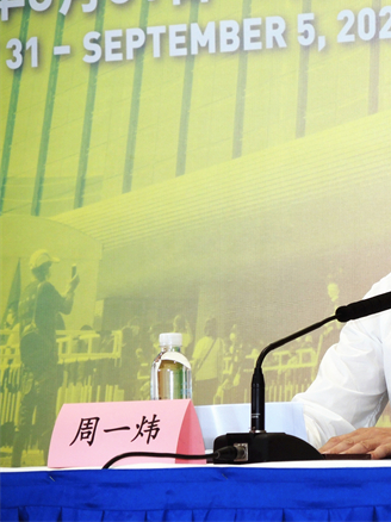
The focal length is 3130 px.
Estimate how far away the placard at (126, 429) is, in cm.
444.3
